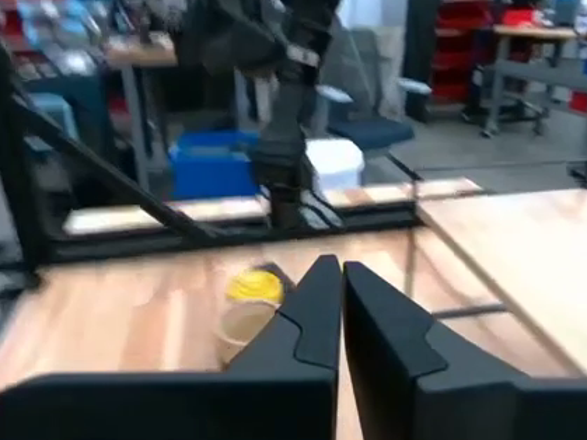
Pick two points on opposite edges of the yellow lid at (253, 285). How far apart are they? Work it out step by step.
True span: about 4.6 cm
Opposite edges: (230, 284), (282, 288)
Apparent span = sqrt((282 - 230)^2 + (288 - 284)^2) = 52 px
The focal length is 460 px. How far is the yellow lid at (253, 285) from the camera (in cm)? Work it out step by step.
Depth = focal length * true span / apparent span = 460 * 4.6 / 52 = 40.7 cm
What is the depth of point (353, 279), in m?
0.093
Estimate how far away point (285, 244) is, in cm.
69.5
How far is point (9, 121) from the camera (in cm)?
55.8
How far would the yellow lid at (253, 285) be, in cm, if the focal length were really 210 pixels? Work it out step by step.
Depth = focal length * true span / apparent span = 210 * 4.6 / 52 = 18.6 cm
